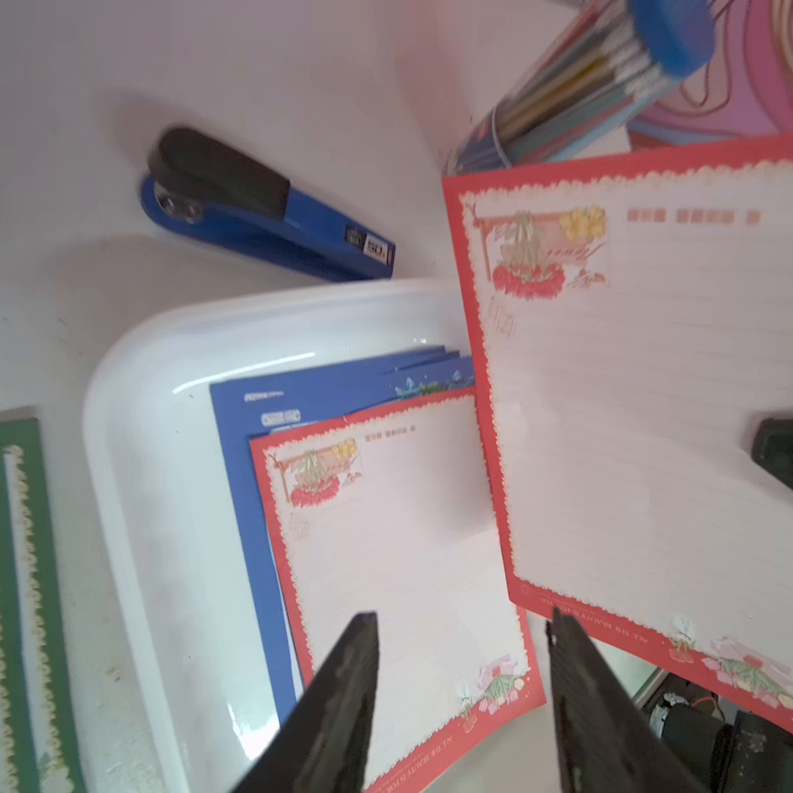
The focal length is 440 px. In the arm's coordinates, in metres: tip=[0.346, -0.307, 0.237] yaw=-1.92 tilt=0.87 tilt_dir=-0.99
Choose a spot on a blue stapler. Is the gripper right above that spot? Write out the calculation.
Blue stapler: pixel (262, 205)
Where the gripper would land: (252, 539)
Gap right in the image ≈ -0.019 m (measured in the arm's xy plane; from this camera angle, the point appears right of the landing spot)
Gap up in the image ≈ 0.177 m
Image right, in the arm's axes = (cos(yaw), sin(yaw)) = (cos(-1.92), sin(-1.92)) = (-0.342, -0.940)
Image up, in the arm's axes = (-sin(yaw), cos(yaw)) = (0.940, -0.342)
Move = gap right × image right + gap up × image up = -0.019 × (-0.342, -0.940) + 0.177 × (0.940, -0.342) = (0.173, -0.043) m
New position = tip + move = (0.346, -0.307) + (0.173, -0.043) = (0.519, -0.350) m
Distance to move = √(0.173² + (-0.043)²) = 0.178 m
Lined up (within 0.02 m)? 0.178 ≥ 0.02, so no
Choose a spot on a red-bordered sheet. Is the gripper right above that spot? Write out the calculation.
Red-bordered sheet: pixel (393, 548)
Where the gripper would land: (252, 539)
Gap right in the image ≈ 0.094 m
Gap up in the image ≈ -0.013 m
Image right, in the arm's axes = (cos(yaw), sin(yaw)) = (cos(-1.92), sin(-1.92)) = (-0.342, -0.940)
Image up, in the arm's axes = (-sin(yaw), cos(yaw)) = (0.940, -0.342)
Move = gap right × image right + gap up × image up = 0.094 × (-0.342, -0.940) + (-0.013) × (0.940, -0.342) = (-0.044, -0.084) m
New position = tip + move = (0.346, -0.307) + (-0.044, -0.084) = (0.302, -0.391) m
Distance to move = √((-0.044)² + (-0.084)²) = 0.095 m
Lined up (within 0.02 m)? 0.095 ≥ 0.02, so no
